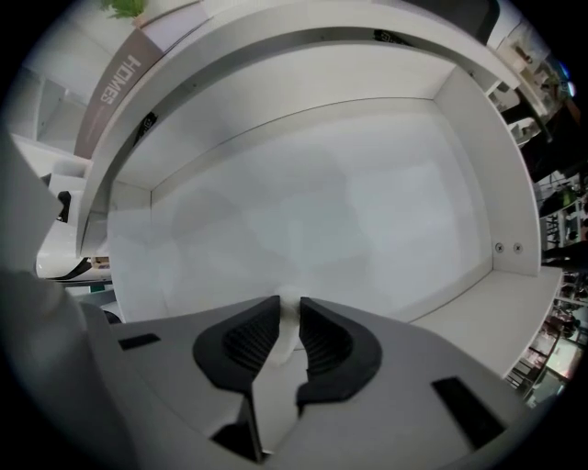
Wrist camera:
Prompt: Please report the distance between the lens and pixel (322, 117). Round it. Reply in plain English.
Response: Estimated at 0.14 m.

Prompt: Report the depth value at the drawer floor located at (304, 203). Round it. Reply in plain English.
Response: Looks like 0.14 m.

